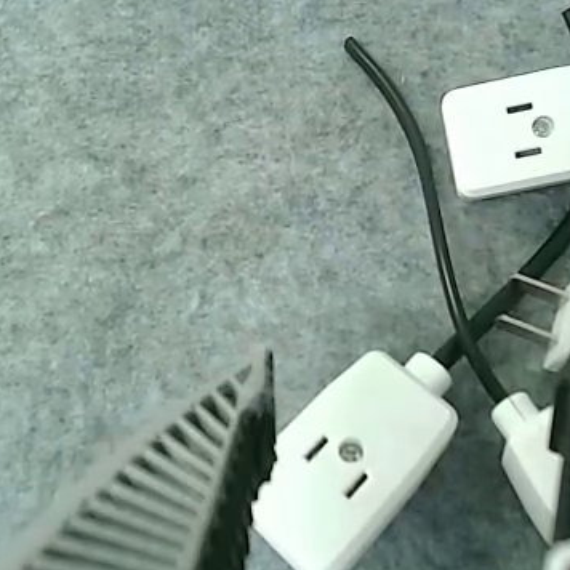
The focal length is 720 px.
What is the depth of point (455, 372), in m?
0.187
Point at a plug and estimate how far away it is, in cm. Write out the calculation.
Position in the image: (562, 124)
Edge pixels: (545, 71), (567, 181)
Apparent size = sqrt((567 - 545)^2 + (181 - 71)^2) = 112 px
Actual size ≈ 3.0 cm
Depth = focal length * actual size / apparent size = 720 * 3.0 / 112 = 19.3 cm
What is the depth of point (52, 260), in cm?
21.6
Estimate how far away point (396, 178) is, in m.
0.216
